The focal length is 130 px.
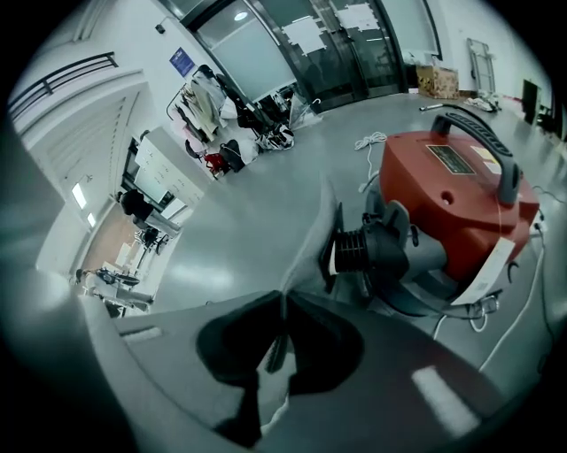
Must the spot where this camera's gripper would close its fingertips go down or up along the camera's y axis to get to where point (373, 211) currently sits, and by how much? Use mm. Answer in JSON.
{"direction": "up", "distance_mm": 76}

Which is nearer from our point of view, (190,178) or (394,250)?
(394,250)

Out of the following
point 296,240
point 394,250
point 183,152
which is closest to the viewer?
point 394,250

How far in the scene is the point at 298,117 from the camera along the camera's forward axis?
161.5cm

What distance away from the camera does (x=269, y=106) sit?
2.003 meters

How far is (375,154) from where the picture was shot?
0.706 m

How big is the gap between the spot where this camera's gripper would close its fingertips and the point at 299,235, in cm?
56.4

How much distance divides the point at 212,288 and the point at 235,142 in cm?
183.3

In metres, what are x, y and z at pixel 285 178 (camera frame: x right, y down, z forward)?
(0.012, -0.386, 1.047)

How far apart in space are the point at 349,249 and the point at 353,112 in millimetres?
2045

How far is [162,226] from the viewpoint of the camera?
8.222ft

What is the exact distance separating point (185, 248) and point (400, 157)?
177.2 centimetres

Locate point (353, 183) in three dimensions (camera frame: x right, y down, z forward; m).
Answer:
(0.380, -0.232, 0.669)

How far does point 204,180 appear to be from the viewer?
8.195ft

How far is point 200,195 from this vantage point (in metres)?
2.558

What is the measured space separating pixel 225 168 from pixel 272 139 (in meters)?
1.123

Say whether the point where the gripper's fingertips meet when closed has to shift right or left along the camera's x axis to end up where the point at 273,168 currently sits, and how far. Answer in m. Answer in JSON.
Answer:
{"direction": "left", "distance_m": 0.103}

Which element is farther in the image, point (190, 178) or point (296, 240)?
point (190, 178)

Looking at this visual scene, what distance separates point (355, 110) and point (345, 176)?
151.5 centimetres

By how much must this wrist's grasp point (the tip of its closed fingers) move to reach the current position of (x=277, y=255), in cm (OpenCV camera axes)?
(-2.6, 9.8, 55.6)

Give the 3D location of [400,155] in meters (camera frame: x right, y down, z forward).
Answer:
(0.124, -0.075, 0.105)

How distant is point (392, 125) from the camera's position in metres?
0.803

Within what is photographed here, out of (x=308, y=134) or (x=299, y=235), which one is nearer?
(x=299, y=235)

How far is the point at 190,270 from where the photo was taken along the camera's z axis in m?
1.002

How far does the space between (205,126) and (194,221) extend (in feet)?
4.395

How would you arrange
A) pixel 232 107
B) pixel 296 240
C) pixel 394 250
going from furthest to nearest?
pixel 232 107, pixel 296 240, pixel 394 250

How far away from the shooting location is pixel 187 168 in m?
2.169
